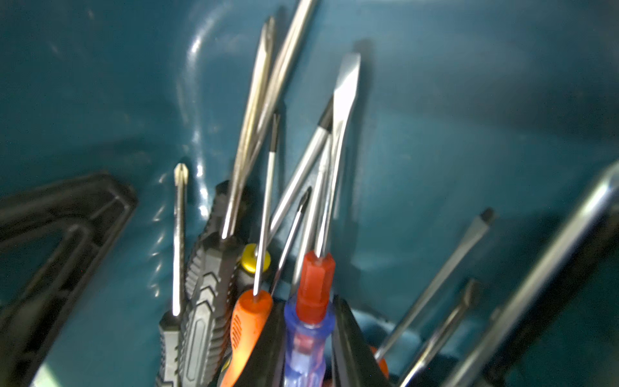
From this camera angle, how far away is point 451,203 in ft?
0.265

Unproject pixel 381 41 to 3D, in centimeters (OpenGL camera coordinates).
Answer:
(2.3, 4.3, -6.7)

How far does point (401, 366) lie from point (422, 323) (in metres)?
0.027

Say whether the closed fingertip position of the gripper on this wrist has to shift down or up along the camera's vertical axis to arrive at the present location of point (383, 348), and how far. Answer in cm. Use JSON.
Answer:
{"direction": "down", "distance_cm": 2.1}

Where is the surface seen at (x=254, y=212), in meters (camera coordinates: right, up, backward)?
(-0.025, -0.010, -0.105)

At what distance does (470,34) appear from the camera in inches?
2.40

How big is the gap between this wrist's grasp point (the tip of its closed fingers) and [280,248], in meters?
0.031

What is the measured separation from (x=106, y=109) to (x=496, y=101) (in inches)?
4.85

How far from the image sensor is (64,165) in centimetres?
6.9

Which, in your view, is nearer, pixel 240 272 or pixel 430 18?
pixel 430 18

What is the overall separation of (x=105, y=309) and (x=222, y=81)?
0.112 metres

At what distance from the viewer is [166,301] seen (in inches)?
4.69

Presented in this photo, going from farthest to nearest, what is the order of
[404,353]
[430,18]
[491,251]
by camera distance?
1. [404,353]
2. [491,251]
3. [430,18]

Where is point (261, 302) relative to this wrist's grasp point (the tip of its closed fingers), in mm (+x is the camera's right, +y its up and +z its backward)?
(-21, 3, -2)

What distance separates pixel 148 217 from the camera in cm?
10.1

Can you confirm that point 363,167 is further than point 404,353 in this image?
No

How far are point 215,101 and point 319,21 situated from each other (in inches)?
1.91

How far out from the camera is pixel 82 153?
0.072m

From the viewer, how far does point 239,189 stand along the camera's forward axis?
0.092 meters

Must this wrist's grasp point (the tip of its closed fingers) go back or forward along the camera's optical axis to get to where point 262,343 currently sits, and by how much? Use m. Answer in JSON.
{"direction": "back", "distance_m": 0.026}

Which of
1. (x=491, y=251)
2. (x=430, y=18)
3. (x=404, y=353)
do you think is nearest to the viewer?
(x=430, y=18)

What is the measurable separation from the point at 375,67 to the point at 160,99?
7.7 cm

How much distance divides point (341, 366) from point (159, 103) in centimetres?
10.6

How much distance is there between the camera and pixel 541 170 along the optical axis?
0.222ft

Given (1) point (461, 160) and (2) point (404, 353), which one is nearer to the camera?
(1) point (461, 160)

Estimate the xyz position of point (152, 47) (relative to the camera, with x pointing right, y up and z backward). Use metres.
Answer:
(-0.051, 0.044, -0.071)

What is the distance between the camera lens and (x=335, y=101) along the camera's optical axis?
6.8 cm
